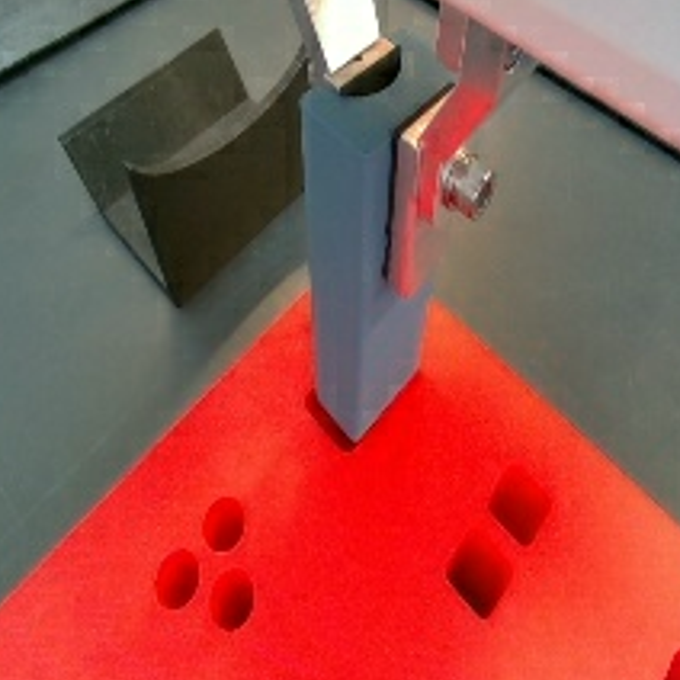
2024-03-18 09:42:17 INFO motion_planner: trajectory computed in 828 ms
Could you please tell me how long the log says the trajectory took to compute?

The trajectory took 828 ms to compute.

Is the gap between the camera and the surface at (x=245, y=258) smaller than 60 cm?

Yep

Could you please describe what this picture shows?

A gripper holds a blue-grey rectangular block upright at a square hole in a red board with other round and diamond-shaped holes, while a dark curved-edged holder sits on the grey surface behind it.

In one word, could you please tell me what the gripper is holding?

Block

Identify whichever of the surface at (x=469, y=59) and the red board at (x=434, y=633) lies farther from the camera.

The red board at (x=434, y=633)

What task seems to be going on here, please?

A block is being inserted into or removed from a hole in a board.

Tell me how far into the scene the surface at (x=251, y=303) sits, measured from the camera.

28.5 cm

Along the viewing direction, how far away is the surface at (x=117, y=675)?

15.8 cm

